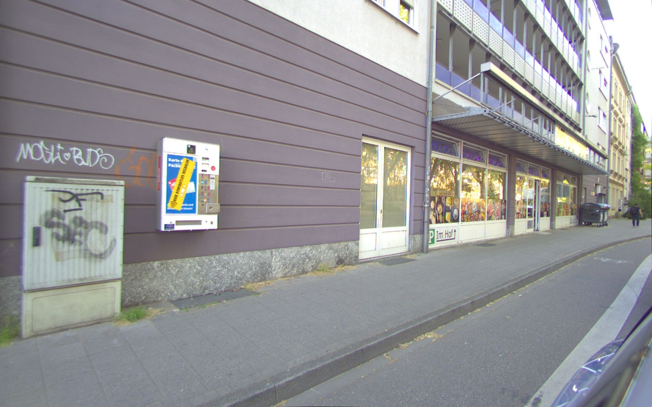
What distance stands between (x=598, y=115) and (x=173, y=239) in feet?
101

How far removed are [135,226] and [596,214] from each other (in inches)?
990

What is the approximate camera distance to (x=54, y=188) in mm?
3066

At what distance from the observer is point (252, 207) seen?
16.1 ft

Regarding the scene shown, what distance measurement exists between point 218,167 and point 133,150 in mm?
940

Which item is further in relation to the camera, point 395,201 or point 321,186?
point 395,201

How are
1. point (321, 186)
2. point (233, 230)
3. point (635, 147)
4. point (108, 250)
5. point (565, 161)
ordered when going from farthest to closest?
point (635, 147)
point (565, 161)
point (321, 186)
point (233, 230)
point (108, 250)

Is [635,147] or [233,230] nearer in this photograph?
[233,230]

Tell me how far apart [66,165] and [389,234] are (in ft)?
19.2

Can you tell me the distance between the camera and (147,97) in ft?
12.8

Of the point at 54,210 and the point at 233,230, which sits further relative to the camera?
the point at 233,230

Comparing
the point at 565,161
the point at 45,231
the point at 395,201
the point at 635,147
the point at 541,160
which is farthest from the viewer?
the point at 635,147

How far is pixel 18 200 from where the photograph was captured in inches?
124

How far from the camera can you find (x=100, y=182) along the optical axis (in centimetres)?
331

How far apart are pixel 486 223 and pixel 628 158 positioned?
41.2 m

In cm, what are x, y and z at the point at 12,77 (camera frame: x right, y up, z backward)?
(-283, 107, -309)

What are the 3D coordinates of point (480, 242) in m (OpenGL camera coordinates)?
(4.91, -1.27, -10.46)

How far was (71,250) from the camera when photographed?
3.16 metres

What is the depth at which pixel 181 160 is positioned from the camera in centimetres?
392

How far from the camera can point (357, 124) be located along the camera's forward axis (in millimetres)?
6418

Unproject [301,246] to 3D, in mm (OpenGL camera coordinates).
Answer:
(-327, -742, -5553)

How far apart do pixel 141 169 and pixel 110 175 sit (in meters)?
0.31

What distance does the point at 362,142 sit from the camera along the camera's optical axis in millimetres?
6478
